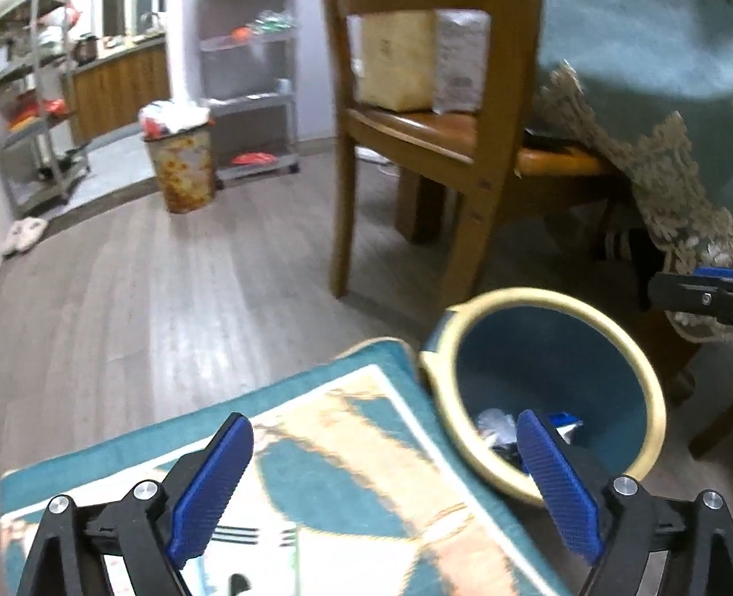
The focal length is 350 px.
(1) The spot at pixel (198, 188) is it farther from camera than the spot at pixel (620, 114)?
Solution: Yes.
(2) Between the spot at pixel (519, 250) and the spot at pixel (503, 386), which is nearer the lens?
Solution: spot at pixel (503, 386)
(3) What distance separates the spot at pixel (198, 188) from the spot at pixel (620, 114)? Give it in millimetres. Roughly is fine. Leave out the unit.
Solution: 1193
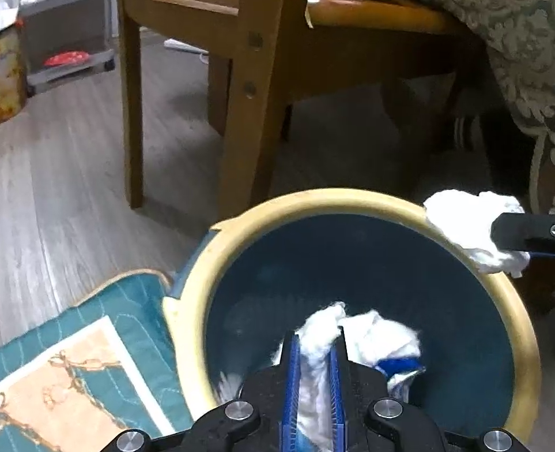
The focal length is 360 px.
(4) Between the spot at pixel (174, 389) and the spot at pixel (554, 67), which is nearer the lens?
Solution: spot at pixel (174, 389)
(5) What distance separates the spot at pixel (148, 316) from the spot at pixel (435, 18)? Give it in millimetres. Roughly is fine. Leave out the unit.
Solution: 359
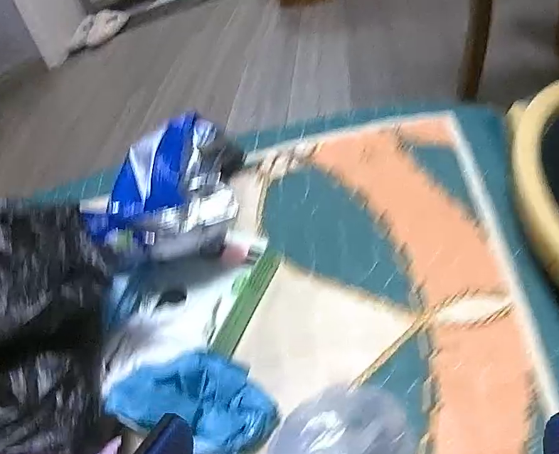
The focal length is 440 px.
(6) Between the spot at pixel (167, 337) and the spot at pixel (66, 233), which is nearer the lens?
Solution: spot at pixel (66, 233)
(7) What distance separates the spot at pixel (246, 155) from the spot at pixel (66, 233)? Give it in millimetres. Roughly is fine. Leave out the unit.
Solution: 177
